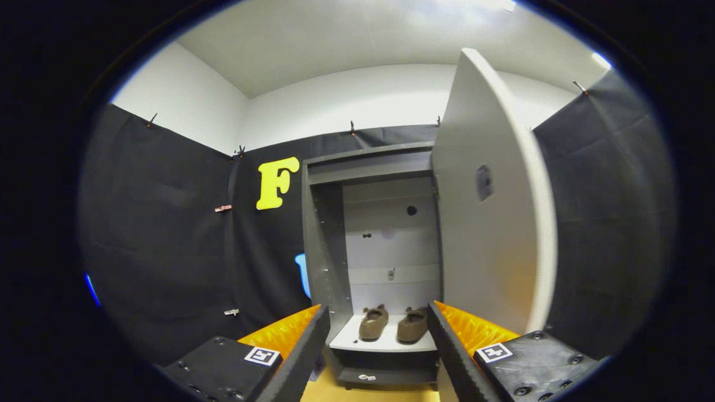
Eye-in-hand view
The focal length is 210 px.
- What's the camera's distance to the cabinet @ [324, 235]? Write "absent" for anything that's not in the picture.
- 23.7 inches
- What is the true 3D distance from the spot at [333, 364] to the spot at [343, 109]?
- 54.3 inches
